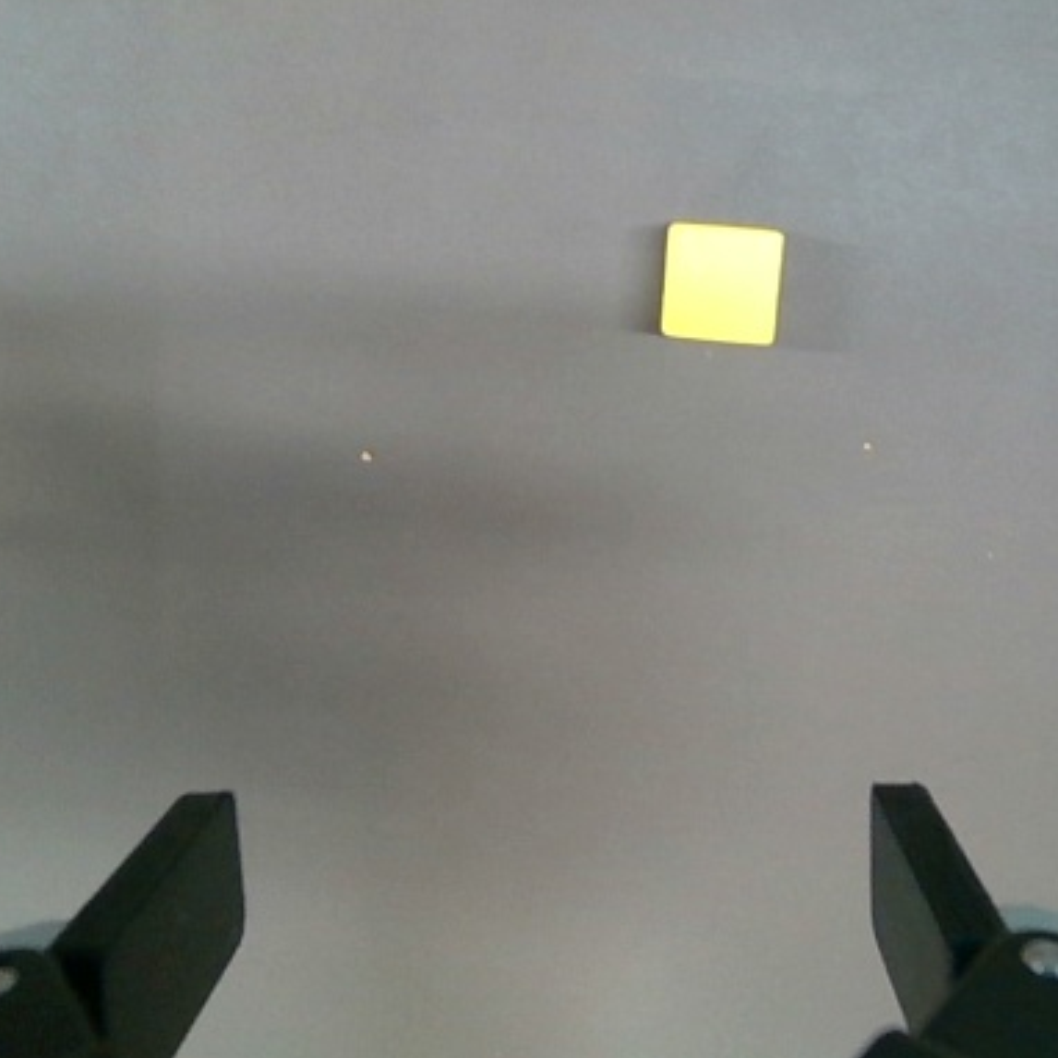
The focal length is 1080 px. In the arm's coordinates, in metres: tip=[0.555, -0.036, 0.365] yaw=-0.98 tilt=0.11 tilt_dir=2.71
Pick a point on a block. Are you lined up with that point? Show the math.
Block: pixel (721, 283)
Spot straight below the gripper: (665, 410)
Offset right in the picture ~ 0.027 m
Offset up in the picture ~ 0.064 m
Picture right, in the arm's axes = (cos(yaw), sin(yaw)) = (cos(-0.98), sin(-0.98)) = (0.557, -0.830)
Picture up, in the arm's axes = (-sin(yaw), cos(yaw)) = (0.830, 0.557)
Move = offset right * picture right + offset up * picture up = 0.027 * (0.557, -0.830) + 0.064 * (0.830, 0.557) = (0.068, 0.013) m
Goal = tip + move = (0.555, -0.036) + (0.068, 0.013) = (0.623, -0.023) m
Length of the move = sqrt(0.068**2 + 0.013**2) = 0.069 m
Lined up (within 0.02 m)? 0.069 >= 0.02, so no
